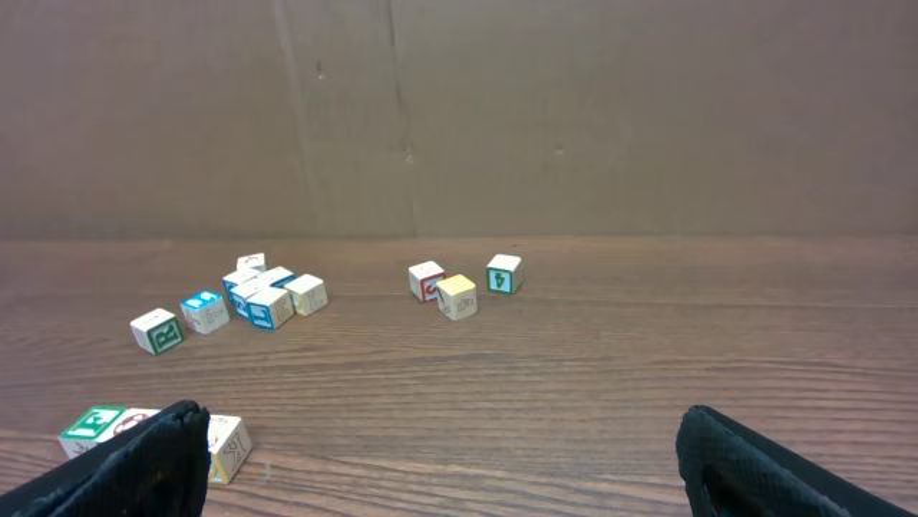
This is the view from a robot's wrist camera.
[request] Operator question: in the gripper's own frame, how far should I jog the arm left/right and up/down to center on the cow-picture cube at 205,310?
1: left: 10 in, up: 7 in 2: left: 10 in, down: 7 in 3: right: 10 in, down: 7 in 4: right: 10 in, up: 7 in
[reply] 2
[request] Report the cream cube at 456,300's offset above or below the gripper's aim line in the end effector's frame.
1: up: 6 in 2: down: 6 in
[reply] 2
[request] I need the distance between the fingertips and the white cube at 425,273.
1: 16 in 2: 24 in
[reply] 1
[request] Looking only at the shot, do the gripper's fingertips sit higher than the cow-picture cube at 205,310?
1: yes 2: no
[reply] 2
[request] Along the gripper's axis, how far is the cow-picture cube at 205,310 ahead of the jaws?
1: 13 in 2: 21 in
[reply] 1
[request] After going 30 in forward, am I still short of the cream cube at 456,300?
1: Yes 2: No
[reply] 2
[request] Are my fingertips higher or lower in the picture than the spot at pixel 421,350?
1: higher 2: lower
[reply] 2
